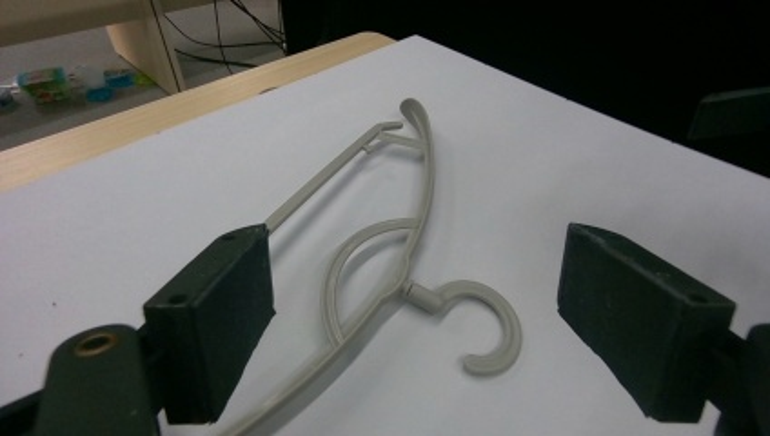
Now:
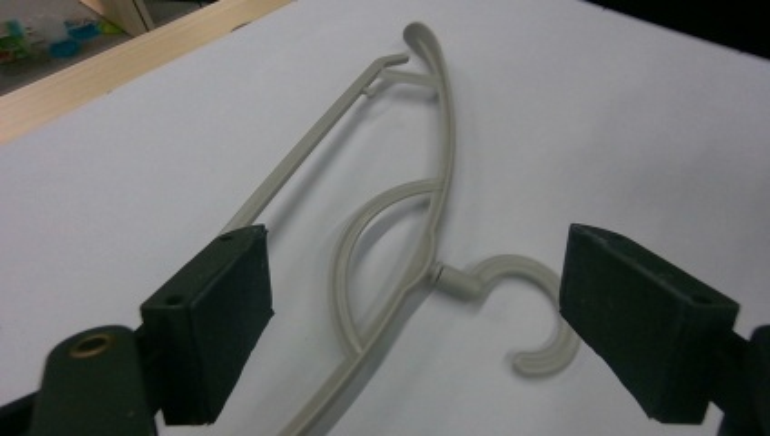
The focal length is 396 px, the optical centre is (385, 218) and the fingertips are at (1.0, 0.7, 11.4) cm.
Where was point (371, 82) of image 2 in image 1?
[370, 141]
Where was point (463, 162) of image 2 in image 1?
[439, 208]
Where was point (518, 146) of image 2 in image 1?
[485, 198]
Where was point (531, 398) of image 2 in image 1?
[476, 393]
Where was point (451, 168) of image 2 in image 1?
[428, 209]
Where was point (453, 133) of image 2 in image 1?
[432, 185]
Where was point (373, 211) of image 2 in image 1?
[361, 239]
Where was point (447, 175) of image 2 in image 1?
[424, 215]
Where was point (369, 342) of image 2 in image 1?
[349, 334]
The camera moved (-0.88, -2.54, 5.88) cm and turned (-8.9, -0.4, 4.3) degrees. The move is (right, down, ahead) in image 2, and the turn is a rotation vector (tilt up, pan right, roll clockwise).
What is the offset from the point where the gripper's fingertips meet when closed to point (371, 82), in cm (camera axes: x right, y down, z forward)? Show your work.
In image 1: (370, 141)
Lens distortion: small
With the camera's turn undone = (370, 141) rotated by (8.9, 0.4, -4.3) degrees = (364, 76)
Disparity in x = 364 - 371 = -7 px, too small to triangulate
Estimated depth ≈ 31.8 cm
Right of the camera = (x - centre x) · depth / focal length = (371 - 385) · 31.8 / 396 = -1.1 cm
Down from the camera = (y - centre y) · depth / focal length = (82 - 218) · 31.8 / 396 = -10.9 cm
From the fingertips = (right, down, depth) - fingertips = (-1.1, -10.9, 31.8) - (1.0, 0.7, 11.4) = (-2.1, -11.6, 20.4) cm
Between the fingers? no
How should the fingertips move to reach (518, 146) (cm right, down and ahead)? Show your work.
In image 1: (485, 198)
Lens distortion: small
With the camera's turn undone = (485, 198) rotated by (8.9, 0.4, -4.3) degrees = (486, 127)
Disparity in x = 486 - 518 = -32 px
Pixels from centre = 486 - 385 = 101 px
Depth = (focal length · move right - pixels from centre · move ahead) / disparity = (396 · (-0.88) - 101 · 5.88) / (-32) = (-348.48 - 593.88) / (-32) = -942.36 / (-32) = 29.4 cm
Right of the camera = (x - centre x) · depth / focal length = (518 - 385) · 29.4 / 396 = 9.9 cm
Down from the camera = (y - centre y) · depth / focal length = (146 - 218) · 29.4 / 396 = -5.3 cm
From the fingertips = (right, down, depth) - fingertips = (9.9, -5.3, 29.4) - (1.0, 0.7, 11.4) = (8.9, -6.0, 18.0) cm
Between the fingers? no
